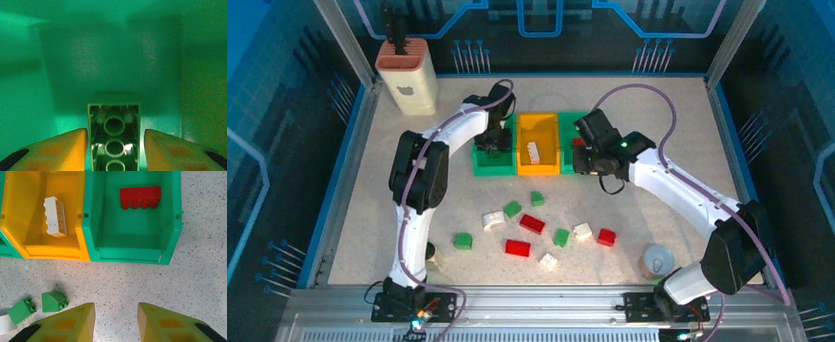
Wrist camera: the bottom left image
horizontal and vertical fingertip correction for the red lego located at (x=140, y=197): Right: 3.8 centimetres / up: 6.1 centimetres.
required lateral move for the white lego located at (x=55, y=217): Left.
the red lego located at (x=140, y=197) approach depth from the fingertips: 16.7 centimetres.
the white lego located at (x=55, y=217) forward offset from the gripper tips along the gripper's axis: 16.8 centimetres.
